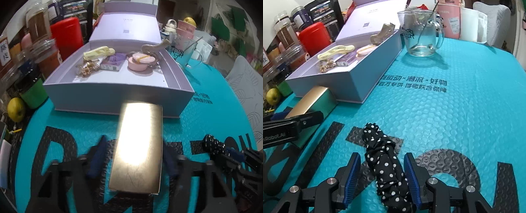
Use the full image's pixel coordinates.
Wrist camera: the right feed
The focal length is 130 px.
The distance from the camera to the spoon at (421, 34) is 243 millimeters.
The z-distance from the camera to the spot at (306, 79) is 199 millimeters.
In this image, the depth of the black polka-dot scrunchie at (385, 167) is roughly 103 millimeters.
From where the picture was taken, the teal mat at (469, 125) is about 139 millimeters away.
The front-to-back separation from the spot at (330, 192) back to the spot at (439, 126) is 87 millimeters.
